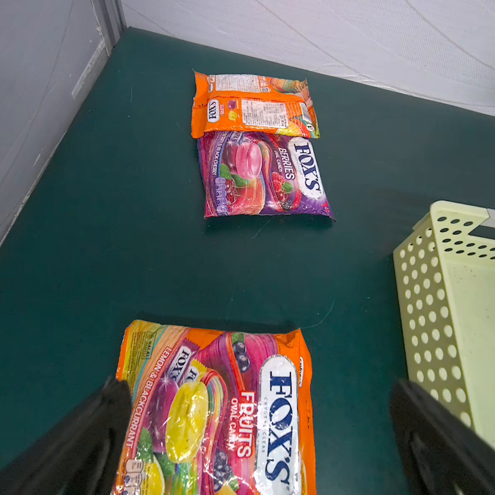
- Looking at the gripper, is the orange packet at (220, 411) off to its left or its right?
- For the orange packet at (220, 411), it's left.
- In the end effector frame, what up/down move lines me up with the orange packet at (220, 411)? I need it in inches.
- 5.0 inches down in the tool frame.
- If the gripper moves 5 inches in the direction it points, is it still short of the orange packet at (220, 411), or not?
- No.
